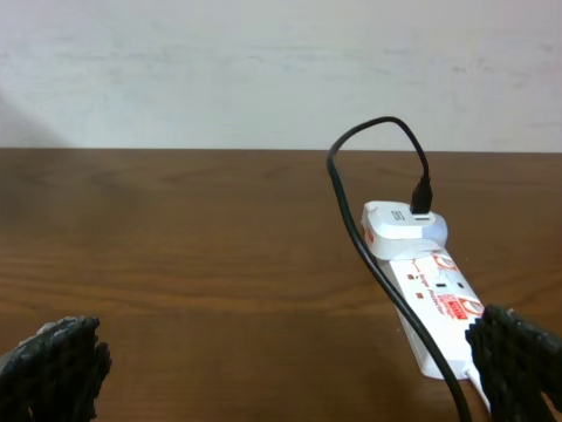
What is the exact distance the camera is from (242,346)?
289 millimetres

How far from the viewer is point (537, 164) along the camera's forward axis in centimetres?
57.3

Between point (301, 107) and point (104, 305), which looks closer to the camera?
point (104, 305)

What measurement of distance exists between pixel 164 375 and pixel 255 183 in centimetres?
29.2

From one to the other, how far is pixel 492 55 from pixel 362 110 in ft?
0.628

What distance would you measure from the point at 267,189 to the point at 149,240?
0.547ft

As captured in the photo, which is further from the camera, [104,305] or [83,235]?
[83,235]

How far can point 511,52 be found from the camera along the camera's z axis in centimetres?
53.2

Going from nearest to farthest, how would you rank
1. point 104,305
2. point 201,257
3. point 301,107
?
point 104,305 → point 201,257 → point 301,107

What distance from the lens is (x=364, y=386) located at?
10.39 inches

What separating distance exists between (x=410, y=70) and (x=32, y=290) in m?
0.531

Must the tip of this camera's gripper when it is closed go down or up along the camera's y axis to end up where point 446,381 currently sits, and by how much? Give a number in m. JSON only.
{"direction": "down", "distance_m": 0.081}

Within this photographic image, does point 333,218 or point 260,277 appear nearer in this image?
point 260,277

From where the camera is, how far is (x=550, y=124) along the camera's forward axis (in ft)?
1.920

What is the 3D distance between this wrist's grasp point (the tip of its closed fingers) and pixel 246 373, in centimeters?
19.4

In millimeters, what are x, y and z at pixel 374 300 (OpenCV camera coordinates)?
(81, 78, 332)

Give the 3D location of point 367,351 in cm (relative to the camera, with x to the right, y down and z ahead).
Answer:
(6.5, 10.6, 28.8)

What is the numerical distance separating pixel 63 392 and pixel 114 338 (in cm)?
22.9

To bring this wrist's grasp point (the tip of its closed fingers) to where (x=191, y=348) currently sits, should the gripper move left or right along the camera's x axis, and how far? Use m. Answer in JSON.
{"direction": "left", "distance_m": 0.066}

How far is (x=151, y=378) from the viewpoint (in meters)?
0.264

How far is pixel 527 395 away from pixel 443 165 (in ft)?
1.744

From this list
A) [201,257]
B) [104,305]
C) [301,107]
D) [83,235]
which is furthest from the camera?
[301,107]

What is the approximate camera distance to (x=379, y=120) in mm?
566

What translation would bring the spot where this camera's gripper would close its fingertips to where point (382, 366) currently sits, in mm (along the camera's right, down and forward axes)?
(75, 79, 183)

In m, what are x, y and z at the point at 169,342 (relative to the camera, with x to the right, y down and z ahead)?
(-0.086, 0.101, 0.290)

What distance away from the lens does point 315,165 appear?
0.556 meters

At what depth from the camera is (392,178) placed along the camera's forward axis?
1.735 ft
